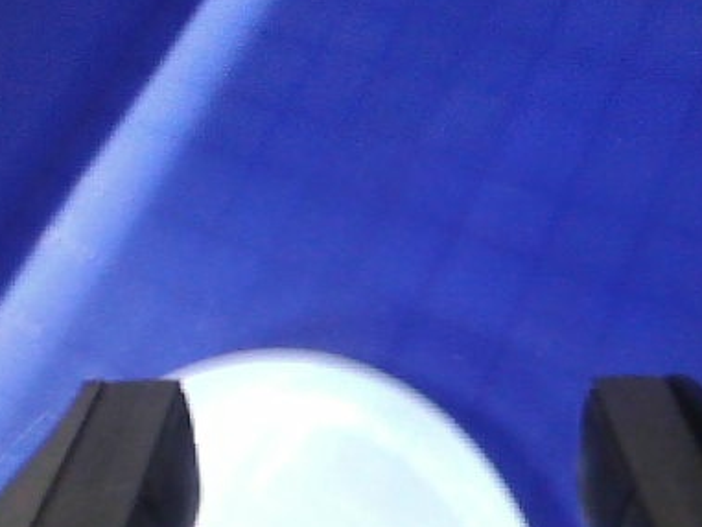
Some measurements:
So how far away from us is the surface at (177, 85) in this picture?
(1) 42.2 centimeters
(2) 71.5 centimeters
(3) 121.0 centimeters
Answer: 1
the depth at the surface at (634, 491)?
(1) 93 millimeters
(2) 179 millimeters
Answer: 1
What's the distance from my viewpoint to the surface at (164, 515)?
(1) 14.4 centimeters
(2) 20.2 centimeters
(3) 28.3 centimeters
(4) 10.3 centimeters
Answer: 4
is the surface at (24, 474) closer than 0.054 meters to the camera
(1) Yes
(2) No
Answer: 2
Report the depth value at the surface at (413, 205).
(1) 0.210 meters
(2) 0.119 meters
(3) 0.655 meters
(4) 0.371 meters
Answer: 4
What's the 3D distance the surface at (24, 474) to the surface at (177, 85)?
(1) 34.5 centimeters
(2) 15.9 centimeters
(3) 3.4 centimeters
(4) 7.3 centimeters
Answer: 1
